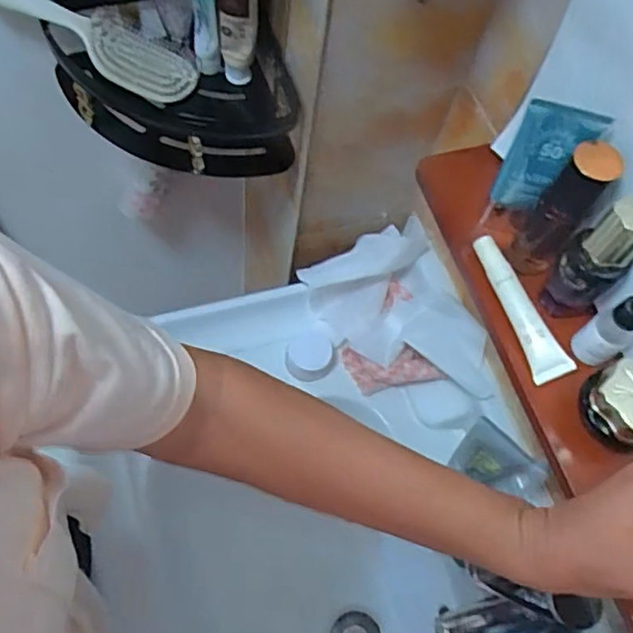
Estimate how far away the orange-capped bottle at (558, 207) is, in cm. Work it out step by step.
Opposite edges: (612, 146), (513, 266)
Physical span: about 11.3 cm
Apparent span = sqrt((612 - 513)^2 + (266 - 146)^2) = 156 px
Focal length: about 630 px
Distance from the camera = focal length * physical span / apparent span = 630 * 11.3 / 156 = 45.6 cm
